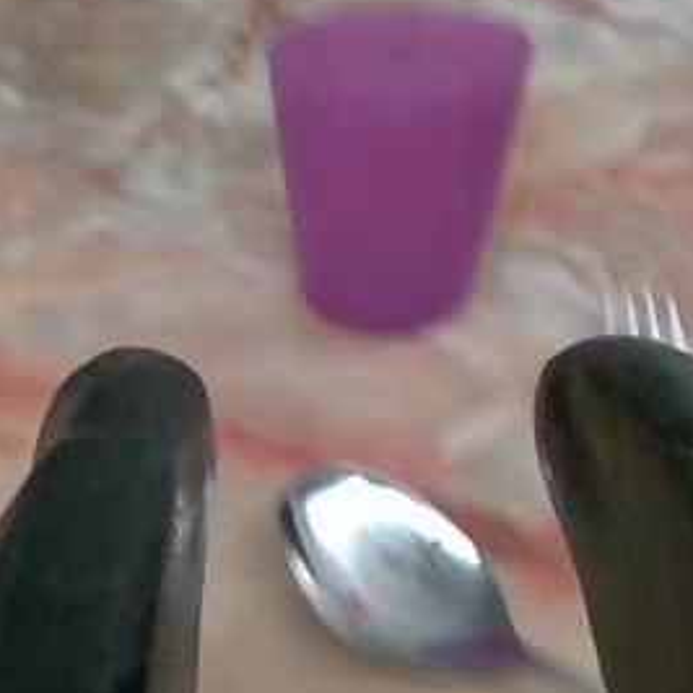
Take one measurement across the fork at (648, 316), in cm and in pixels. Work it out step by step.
Physical size: about 2.6 cm
Edge pixels: (600, 305), (684, 325)
Apparent size = sqrt((684 - 600)^2 + (325 - 305)^2) = 86 px
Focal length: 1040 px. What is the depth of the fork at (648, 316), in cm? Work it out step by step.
Distance from the camera = focal length * physical size / apparent size = 1040 * 2.6 / 86 = 31.4 cm
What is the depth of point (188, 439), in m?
0.082
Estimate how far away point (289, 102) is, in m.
0.289
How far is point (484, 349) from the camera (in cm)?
31.5
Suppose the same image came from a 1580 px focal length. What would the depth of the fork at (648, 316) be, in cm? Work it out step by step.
Distance from the camera = focal length * physical size / apparent size = 1580 * 2.6 / 86 = 47.8 cm
